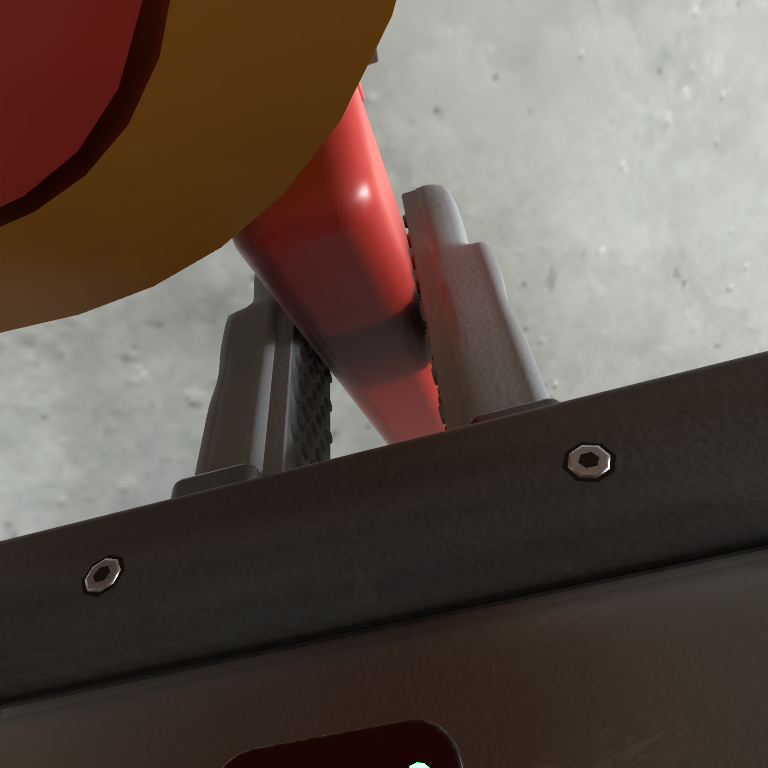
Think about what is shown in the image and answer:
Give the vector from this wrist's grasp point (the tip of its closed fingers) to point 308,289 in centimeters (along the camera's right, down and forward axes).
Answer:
(-0.7, 1.8, -5.3)

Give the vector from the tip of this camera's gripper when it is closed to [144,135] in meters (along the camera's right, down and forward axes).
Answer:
(-0.016, 0.010, -0.093)

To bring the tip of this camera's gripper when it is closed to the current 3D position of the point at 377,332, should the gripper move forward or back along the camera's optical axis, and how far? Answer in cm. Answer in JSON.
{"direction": "back", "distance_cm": 3.8}

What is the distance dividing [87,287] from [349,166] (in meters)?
0.036

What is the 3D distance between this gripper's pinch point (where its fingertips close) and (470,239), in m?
0.325

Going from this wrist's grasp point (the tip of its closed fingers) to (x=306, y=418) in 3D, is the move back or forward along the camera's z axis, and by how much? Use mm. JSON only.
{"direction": "back", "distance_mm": 43}

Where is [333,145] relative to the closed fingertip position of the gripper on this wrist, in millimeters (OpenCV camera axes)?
(-2, 1, -64)

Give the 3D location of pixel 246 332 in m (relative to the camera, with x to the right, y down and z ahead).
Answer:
(-0.025, -0.009, 0.116)

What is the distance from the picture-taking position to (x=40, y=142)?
5.5 cm

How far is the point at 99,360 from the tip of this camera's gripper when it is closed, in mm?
301

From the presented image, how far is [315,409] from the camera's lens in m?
0.112

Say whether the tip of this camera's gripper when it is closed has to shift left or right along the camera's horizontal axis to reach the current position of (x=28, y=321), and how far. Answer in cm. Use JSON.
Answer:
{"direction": "left", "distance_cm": 3.8}

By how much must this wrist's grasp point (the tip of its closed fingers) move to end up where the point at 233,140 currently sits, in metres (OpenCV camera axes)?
(-0.009, 0.010, -0.091)

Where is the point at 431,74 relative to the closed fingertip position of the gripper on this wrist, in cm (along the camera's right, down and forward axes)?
(3.6, -17.0, 27.1)

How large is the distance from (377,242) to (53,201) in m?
0.043

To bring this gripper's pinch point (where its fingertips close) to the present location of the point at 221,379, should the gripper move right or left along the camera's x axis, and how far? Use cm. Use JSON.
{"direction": "left", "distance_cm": 2.3}

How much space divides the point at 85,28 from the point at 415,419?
115 millimetres

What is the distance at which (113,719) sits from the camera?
5.4 centimetres

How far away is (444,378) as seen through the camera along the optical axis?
9.4 cm

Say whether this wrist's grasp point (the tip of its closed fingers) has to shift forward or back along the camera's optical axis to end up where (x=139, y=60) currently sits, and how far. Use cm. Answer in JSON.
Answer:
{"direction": "back", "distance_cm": 9.5}
